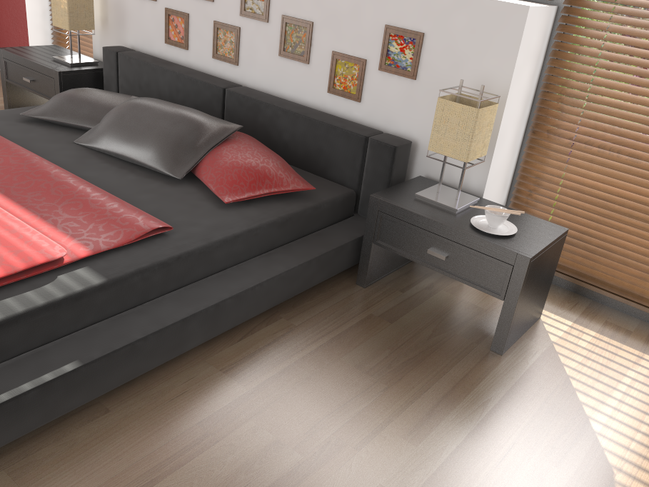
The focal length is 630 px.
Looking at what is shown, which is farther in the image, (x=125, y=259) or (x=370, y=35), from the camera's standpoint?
(x=370, y=35)

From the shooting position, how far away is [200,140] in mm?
2821

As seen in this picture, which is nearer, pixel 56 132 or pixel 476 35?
pixel 476 35

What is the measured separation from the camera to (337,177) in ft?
9.84

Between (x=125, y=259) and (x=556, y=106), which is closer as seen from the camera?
(x=125, y=259)

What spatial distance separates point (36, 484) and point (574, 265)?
90.9 inches

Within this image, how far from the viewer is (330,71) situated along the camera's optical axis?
121 inches

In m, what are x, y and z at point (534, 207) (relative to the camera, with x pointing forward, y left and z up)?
(2.91, -0.97, 0.17)

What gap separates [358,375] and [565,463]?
713 millimetres

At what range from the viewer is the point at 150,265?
2.10 metres

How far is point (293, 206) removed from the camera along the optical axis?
8.77ft

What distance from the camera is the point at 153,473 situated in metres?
1.71

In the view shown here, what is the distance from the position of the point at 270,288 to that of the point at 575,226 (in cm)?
142

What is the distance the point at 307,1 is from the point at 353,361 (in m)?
1.78

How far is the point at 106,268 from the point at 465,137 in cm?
138

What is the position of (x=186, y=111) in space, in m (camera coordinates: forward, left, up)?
(2.91, 0.63, 0.61)

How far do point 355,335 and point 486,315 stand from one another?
621 millimetres

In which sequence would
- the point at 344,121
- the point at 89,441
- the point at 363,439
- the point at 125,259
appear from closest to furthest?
1. the point at 89,441
2. the point at 363,439
3. the point at 125,259
4. the point at 344,121

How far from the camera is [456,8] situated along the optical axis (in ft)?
8.52

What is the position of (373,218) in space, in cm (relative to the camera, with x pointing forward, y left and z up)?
(261, -20, 10)

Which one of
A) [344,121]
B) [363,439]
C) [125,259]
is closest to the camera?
[363,439]

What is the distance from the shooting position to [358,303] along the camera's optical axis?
8.63 ft

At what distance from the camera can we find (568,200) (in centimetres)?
281
